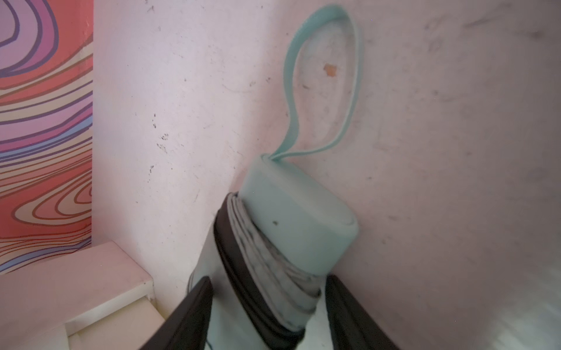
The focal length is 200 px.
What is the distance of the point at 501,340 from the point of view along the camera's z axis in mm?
65

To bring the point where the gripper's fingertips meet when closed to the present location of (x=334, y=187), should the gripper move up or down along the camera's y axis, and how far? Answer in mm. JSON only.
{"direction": "up", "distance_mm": 45}

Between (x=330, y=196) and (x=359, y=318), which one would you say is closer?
(x=359, y=318)

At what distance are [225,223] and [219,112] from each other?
0.080 metres

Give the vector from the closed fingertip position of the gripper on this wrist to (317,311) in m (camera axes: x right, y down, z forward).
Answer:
(0.024, 0.019, 0.011)

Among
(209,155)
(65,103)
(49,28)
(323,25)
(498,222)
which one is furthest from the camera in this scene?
(65,103)

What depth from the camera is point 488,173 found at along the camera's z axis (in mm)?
63

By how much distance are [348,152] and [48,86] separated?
468 mm

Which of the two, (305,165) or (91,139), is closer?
(305,165)

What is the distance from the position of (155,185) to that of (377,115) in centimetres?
22.0

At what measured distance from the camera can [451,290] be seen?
0.235 feet

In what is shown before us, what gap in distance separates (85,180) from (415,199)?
0.560 metres

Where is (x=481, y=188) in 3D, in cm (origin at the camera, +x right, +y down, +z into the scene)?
(6.9, 0.4, 6.4)

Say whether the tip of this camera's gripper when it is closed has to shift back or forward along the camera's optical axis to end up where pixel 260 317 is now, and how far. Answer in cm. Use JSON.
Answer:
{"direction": "back", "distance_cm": 1.7}

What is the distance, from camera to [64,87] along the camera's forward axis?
326mm

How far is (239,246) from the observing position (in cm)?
8.3

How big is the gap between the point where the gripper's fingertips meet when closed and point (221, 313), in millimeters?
26

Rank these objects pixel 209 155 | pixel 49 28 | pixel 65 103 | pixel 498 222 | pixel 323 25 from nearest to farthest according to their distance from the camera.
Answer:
pixel 498 222 < pixel 323 25 < pixel 209 155 < pixel 49 28 < pixel 65 103

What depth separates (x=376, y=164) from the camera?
0.269ft

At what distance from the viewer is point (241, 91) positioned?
4.85 inches

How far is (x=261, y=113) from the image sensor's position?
11.5 cm

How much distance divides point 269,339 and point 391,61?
0.367 feet

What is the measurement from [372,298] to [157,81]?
22.8 cm

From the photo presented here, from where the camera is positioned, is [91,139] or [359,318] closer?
[359,318]

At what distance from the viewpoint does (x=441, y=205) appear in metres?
0.071

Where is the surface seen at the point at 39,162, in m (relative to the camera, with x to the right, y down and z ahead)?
(-0.413, -0.020, 0.350)

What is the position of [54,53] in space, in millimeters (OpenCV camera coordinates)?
(-333, -175, 301)
